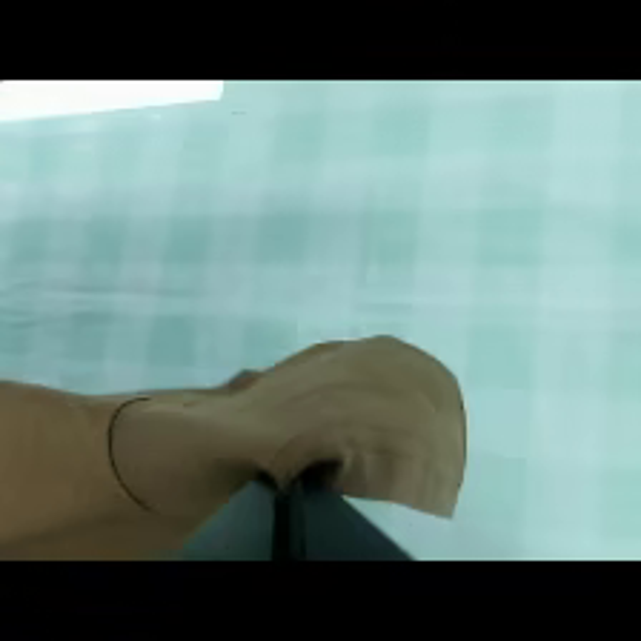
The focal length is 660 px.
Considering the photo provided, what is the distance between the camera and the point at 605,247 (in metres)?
0.411

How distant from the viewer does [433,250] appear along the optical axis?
1.478 feet

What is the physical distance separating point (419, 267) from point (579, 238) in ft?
0.332

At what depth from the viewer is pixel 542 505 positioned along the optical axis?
1.299 feet

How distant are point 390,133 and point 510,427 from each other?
0.228 m

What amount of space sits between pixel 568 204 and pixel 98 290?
1.189ft

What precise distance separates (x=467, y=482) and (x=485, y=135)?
0.236 meters

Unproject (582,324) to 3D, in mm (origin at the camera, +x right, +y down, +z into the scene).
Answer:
(188, -19, 406)

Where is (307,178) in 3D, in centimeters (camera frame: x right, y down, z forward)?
(2.2, -13.5, 49.7)

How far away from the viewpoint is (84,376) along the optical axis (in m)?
0.540

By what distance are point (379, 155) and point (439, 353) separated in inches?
6.08

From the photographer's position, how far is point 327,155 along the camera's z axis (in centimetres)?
49.4

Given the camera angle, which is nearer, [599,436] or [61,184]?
[599,436]

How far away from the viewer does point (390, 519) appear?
0.430 m

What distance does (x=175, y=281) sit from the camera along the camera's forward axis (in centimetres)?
52.3

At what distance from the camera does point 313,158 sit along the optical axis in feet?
1.635

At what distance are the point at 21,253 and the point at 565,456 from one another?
47.2 cm

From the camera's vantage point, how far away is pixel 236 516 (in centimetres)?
15.2

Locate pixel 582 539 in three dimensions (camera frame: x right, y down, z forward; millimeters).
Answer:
(178, 107, 385)
